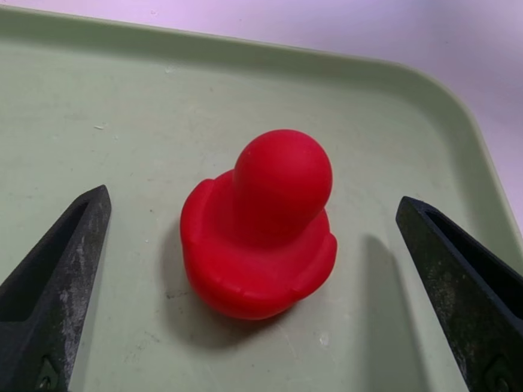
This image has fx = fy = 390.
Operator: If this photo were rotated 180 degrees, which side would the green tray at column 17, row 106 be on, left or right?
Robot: Right
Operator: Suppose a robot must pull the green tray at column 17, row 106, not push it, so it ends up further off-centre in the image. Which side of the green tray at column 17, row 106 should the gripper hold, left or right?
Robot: Left
